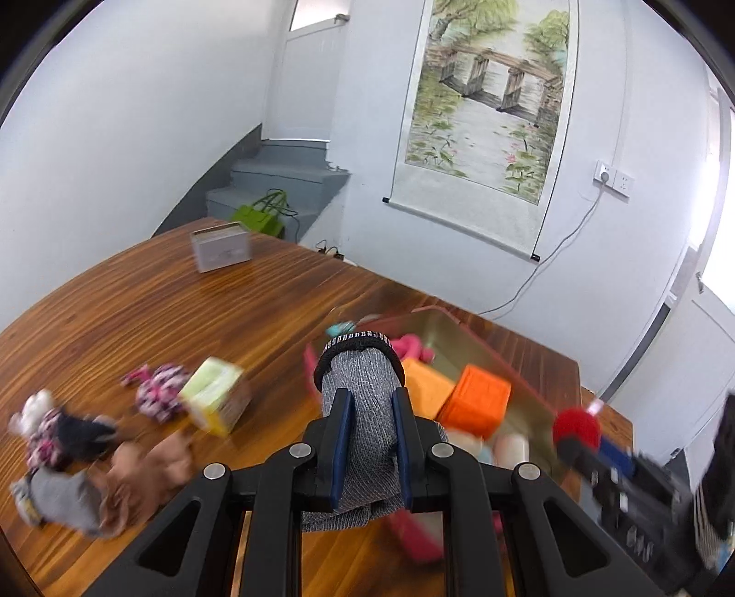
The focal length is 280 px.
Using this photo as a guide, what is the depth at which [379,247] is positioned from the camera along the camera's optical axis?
1485 millimetres

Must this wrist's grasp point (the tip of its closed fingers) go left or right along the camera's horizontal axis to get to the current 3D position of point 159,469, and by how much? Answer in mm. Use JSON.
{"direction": "left", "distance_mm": 174}

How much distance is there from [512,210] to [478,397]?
1.05 m

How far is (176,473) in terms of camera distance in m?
0.17

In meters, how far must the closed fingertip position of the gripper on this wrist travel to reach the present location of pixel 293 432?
0.15

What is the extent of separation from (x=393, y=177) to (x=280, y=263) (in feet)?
3.29

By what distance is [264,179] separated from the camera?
1.50 metres

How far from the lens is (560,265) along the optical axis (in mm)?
975

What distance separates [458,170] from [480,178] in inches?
4.14

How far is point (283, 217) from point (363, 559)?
1372 millimetres

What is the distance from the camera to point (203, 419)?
21.5cm

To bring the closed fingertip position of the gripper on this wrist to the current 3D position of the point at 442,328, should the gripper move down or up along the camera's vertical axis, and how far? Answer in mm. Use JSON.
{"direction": "up", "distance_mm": 28}

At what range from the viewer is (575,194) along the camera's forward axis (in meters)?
0.81

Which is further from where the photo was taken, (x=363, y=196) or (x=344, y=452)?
(x=363, y=196)

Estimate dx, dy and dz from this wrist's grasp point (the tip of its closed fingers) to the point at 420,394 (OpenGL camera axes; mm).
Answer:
(42, -26, -106)

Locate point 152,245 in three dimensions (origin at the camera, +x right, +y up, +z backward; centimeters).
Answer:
(-53.8, 19.0, -52.2)

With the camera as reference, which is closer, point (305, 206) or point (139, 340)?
point (139, 340)

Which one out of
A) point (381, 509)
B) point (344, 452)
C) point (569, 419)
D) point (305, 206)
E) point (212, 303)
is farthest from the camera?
point (305, 206)

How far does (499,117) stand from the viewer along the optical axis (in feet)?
2.75

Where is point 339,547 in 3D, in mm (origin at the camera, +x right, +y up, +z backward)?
(-25, -172, -167)

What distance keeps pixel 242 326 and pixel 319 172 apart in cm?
129.7

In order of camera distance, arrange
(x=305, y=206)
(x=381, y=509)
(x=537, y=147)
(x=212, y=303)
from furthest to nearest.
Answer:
(x=305, y=206)
(x=537, y=147)
(x=212, y=303)
(x=381, y=509)

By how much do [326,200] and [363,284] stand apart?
1.10 meters

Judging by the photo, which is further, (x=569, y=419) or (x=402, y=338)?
(x=402, y=338)

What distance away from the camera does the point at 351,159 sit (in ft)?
4.42

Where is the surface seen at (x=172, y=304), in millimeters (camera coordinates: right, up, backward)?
(-315, 30, -367)

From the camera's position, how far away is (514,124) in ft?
2.69
